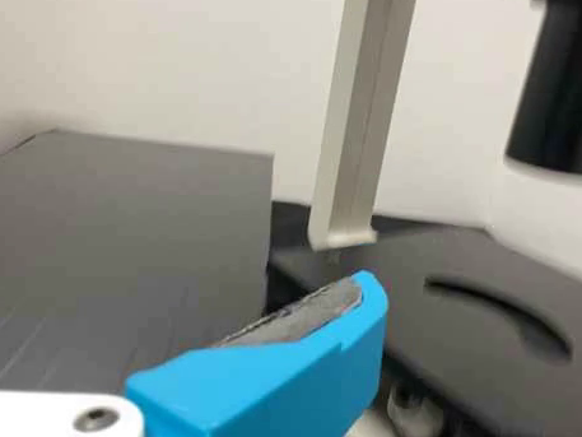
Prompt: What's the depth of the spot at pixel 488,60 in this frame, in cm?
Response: 101.7 centimetres.

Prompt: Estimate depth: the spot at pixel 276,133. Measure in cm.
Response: 109.2 centimetres.

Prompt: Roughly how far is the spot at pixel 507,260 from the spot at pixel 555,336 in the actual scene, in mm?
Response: 93 millimetres.

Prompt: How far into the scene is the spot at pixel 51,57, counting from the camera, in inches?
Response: 41.3 inches.

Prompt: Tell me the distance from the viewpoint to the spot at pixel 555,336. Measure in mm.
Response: 302 millimetres.

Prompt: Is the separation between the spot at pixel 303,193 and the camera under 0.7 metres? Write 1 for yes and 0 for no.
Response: 0

